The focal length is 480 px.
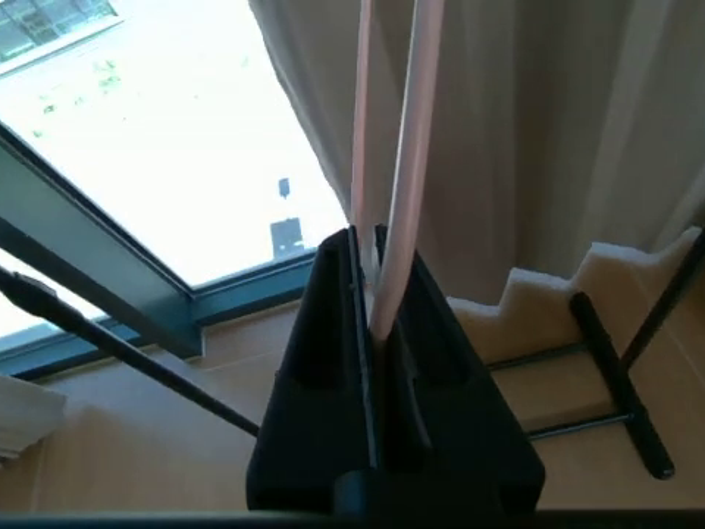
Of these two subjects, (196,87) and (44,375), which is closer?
(196,87)

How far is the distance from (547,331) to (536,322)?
3.1cm

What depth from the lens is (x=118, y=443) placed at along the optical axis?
130.0 cm

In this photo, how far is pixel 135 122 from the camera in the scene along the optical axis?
990 millimetres

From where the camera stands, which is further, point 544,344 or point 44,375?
point 44,375

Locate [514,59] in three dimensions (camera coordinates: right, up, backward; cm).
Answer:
(21.9, 27.8, -65.7)

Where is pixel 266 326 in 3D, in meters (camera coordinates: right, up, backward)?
(-0.252, -0.182, -1.390)

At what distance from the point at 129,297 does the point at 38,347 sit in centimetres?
65.6

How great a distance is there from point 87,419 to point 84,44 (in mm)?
1048

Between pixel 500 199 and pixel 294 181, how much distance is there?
493mm

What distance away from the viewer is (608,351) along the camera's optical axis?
1075 mm

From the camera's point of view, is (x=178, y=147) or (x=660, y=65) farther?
(x=178, y=147)

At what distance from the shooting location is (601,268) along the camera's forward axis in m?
1.203

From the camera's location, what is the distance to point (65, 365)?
1462 millimetres

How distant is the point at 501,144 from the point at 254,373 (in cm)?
89.5

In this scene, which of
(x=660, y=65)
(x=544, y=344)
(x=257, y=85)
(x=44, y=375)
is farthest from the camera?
(x=44, y=375)

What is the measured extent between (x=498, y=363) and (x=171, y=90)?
0.937m

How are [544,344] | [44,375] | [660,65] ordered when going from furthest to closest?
1. [44,375]
2. [544,344]
3. [660,65]

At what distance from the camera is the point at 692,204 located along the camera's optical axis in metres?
0.851

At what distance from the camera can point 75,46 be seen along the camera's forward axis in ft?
2.769

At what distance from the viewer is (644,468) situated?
97.2 cm

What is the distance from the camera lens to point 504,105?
714mm

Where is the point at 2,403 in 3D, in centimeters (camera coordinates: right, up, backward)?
(-94.6, -37.5, -123.6)
